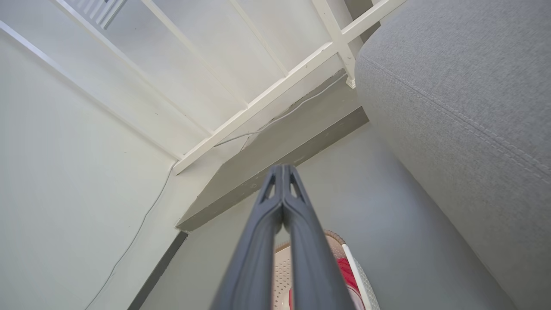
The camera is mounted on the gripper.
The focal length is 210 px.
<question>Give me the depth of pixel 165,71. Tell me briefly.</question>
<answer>Around 90.3cm.</answer>
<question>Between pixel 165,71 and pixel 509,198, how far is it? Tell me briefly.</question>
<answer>Close to 107.1cm.</answer>
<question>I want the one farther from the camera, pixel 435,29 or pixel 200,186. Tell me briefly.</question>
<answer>pixel 200,186</answer>
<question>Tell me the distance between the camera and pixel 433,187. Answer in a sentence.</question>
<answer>I'd estimate 29.9cm.</answer>
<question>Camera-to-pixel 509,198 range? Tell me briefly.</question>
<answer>Close to 16.2cm.</answer>
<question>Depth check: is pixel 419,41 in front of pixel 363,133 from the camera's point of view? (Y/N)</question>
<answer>Y</answer>
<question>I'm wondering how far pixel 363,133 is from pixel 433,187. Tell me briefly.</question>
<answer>Approximately 42.4cm.</answer>
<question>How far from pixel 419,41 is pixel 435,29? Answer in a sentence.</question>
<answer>That's roughly 2.1cm.</answer>
